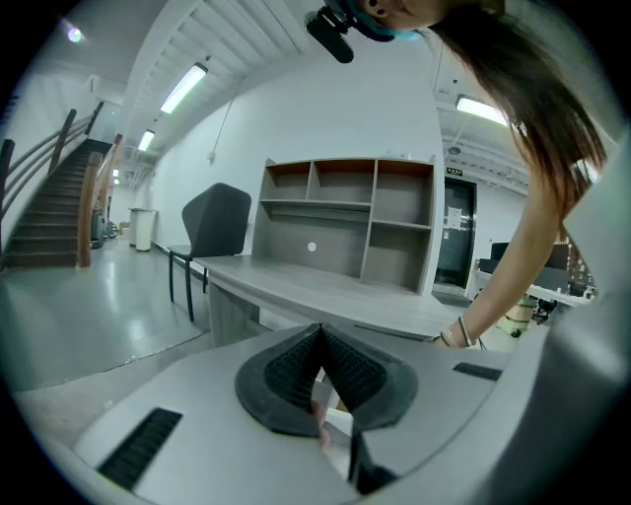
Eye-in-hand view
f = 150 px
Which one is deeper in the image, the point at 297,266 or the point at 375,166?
the point at 297,266
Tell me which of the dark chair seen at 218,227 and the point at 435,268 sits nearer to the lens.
the point at 435,268
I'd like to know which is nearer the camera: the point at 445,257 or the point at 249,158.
the point at 249,158
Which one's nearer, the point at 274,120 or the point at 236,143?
the point at 274,120
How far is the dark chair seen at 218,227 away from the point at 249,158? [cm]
about 66.1 cm
